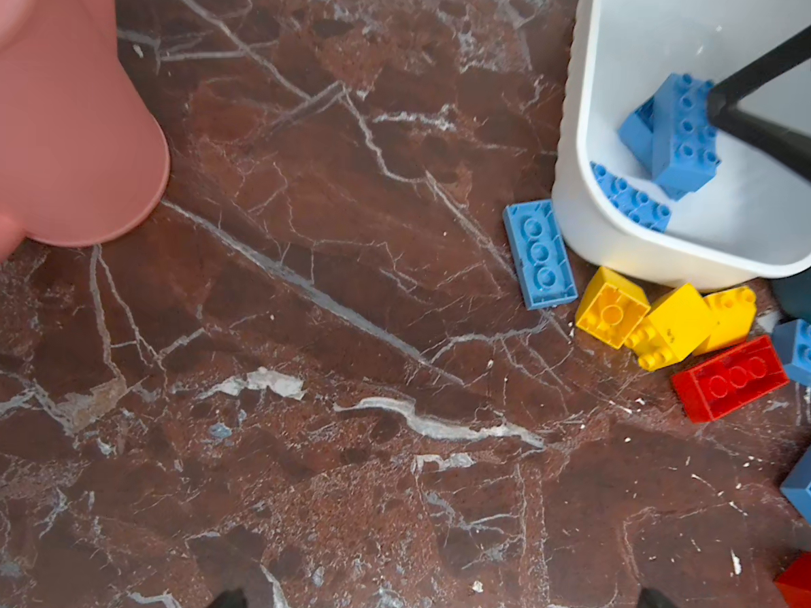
Within the frame, could more equal-width items be lined up side by side to the left of the yellow block @ (x=611, y=310) than to its right?
yes
If the white tub @ (x=684, y=12) is the target, which direction of camera turn would worsen the aim, left or right?
left
